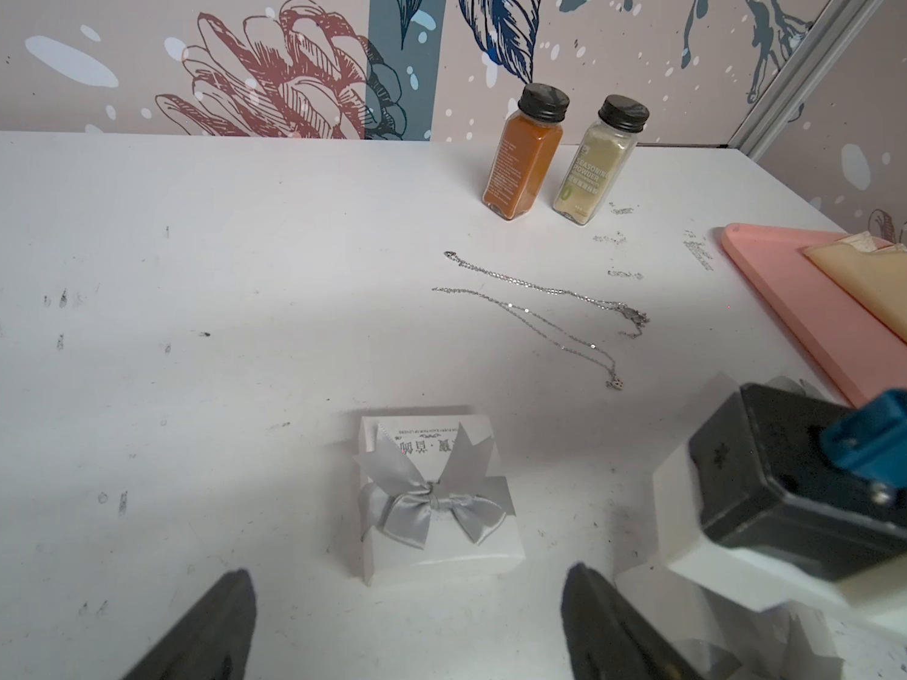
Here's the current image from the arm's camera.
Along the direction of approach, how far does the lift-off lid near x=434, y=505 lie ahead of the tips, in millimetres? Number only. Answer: 82
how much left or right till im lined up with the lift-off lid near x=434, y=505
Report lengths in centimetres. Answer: 1.3 to the right
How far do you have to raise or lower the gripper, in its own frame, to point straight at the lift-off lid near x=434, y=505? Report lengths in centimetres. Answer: 5.9 down
